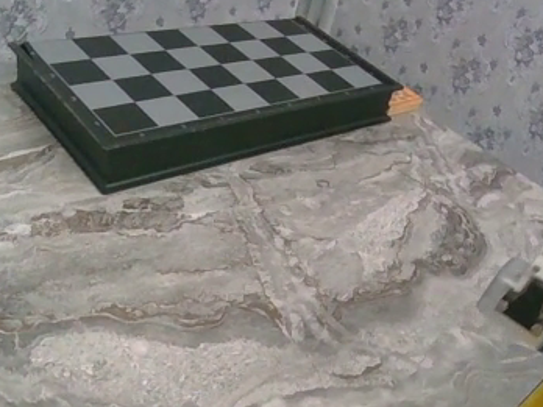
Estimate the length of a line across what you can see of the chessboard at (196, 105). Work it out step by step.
Real span ≈ 36.7 cm
Endpoints: (40, 119), (401, 88)
Apparent span = √((401 − 40)² + (119 − 88)²) = 362 px
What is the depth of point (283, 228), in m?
0.51
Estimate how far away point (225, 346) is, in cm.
40.6
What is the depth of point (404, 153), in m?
0.65
